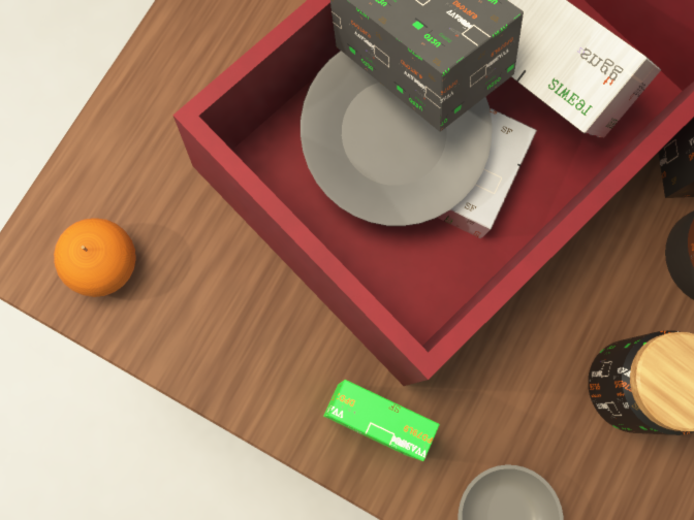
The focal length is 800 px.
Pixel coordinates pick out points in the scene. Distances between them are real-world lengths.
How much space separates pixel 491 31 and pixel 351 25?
0.348 ft

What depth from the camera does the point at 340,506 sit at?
1244 millimetres

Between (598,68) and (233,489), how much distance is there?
89.0 centimetres

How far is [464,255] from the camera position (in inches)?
26.93

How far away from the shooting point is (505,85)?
28.23 inches

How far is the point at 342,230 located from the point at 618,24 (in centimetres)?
31.5

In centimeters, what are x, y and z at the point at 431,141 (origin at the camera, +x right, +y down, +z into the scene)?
(6.9, -9.6, 65.3)

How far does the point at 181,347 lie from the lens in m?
0.66

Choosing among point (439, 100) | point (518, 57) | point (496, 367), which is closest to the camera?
point (439, 100)

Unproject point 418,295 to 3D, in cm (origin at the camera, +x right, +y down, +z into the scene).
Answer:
(6.0, 3.0, 67.4)

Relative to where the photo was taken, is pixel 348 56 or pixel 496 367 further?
pixel 496 367

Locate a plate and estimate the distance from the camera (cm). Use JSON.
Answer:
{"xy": [387, 149], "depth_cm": 65.0}

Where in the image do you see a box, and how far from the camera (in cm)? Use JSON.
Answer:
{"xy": [381, 420], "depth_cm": 56.7}

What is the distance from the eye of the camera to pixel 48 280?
2.158ft

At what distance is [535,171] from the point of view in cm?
70.3

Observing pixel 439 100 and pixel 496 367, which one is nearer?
pixel 439 100

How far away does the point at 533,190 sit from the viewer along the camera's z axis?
27.55 inches

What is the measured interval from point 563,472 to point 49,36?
1.14m

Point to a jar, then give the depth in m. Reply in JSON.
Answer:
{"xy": [661, 384], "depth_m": 0.581}

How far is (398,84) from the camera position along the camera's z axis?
0.59 m
